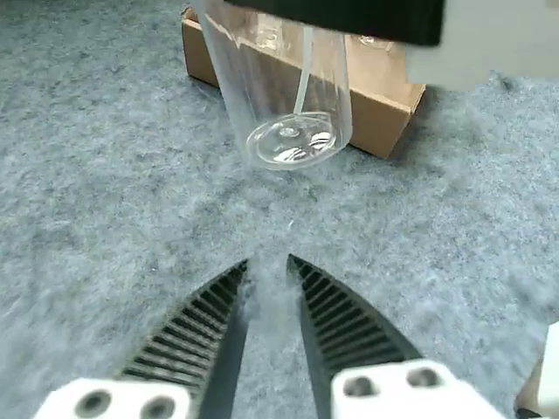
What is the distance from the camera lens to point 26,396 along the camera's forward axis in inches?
6.39

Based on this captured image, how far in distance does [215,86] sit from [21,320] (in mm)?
183

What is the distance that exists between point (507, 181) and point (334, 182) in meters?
0.120

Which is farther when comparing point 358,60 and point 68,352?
point 358,60

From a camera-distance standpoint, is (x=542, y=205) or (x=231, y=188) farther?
(x=542, y=205)

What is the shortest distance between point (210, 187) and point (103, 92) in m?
0.103

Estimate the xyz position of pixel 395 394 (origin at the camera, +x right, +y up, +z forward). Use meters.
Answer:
(0.021, -0.034, 0.073)

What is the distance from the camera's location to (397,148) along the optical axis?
26.8cm

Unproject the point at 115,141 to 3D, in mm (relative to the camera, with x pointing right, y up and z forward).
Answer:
(-100, 41, 241)

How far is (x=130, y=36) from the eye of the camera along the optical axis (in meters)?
0.296

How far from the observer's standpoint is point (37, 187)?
217 millimetres

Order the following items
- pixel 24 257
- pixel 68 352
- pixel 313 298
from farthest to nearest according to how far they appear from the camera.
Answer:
pixel 24 257, pixel 68 352, pixel 313 298

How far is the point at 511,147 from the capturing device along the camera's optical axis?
283mm

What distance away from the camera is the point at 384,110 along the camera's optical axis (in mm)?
230

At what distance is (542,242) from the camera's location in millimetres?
240

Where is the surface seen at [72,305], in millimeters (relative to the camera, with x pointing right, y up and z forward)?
(-97, -45, 185)

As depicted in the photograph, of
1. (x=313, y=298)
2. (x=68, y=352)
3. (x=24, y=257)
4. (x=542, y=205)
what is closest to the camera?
(x=313, y=298)

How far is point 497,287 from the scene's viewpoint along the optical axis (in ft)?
0.720

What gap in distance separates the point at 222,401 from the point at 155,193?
0.501 ft

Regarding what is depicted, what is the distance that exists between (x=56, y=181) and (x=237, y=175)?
100mm

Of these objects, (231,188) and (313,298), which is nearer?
(313,298)

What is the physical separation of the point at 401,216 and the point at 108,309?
16.8 centimetres

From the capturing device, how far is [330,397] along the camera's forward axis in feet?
0.261
